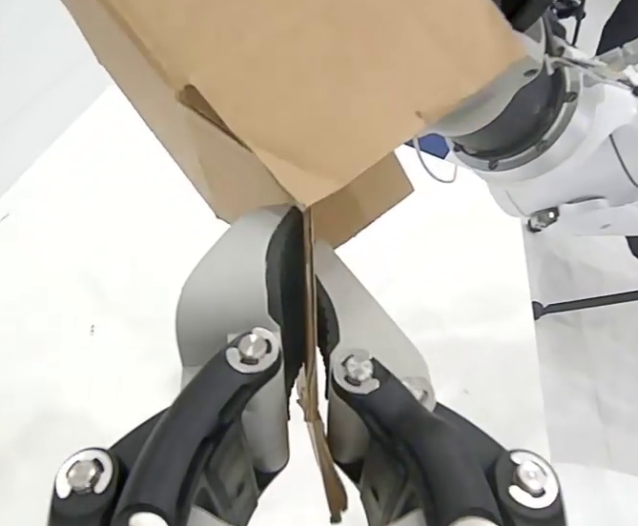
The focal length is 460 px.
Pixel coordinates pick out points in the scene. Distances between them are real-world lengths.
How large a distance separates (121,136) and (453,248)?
0.43 metres

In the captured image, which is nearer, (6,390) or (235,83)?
(235,83)

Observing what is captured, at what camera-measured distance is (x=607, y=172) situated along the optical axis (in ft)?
0.85

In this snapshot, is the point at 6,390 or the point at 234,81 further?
the point at 6,390

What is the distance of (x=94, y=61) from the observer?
1.66m

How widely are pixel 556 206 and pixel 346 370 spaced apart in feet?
0.84

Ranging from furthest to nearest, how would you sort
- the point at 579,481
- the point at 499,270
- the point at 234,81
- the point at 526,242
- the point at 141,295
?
the point at 526,242 → the point at 579,481 → the point at 499,270 → the point at 141,295 → the point at 234,81

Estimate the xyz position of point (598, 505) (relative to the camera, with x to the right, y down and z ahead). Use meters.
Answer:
(0.500, 0.434, 0.813)

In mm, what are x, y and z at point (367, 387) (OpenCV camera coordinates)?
(9, 23, 86)

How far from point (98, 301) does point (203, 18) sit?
0.35 m

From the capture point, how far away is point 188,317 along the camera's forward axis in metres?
0.10

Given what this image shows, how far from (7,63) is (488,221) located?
1711 mm

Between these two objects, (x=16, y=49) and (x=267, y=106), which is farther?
(x=16, y=49)

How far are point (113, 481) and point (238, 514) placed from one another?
0.088 feet

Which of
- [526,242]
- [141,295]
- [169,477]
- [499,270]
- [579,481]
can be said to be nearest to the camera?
[169,477]

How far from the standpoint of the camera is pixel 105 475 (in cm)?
7.2

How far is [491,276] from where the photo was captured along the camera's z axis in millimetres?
581

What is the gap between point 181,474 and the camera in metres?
0.07

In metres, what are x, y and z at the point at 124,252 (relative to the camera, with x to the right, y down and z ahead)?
(-0.192, -0.011, 0.442)

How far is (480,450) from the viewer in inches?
3.19

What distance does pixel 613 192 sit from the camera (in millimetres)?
272

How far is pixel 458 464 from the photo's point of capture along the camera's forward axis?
0.07 m

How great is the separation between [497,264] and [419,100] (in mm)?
524
